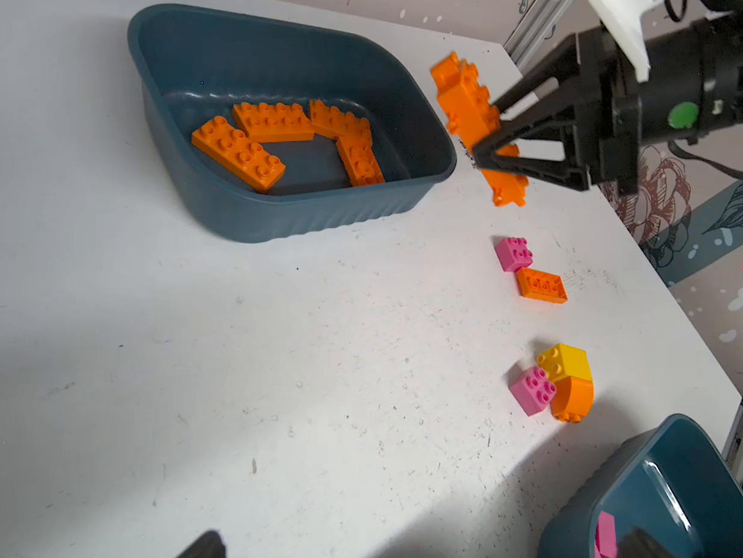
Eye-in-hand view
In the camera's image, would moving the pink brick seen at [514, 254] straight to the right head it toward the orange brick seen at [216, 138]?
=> No
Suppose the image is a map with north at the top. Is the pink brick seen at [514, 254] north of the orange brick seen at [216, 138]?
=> No
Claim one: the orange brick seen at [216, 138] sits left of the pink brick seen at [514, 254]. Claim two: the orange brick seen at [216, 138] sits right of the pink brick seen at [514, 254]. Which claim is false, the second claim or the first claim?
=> The second claim
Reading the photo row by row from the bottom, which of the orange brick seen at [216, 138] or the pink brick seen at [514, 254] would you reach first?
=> The pink brick
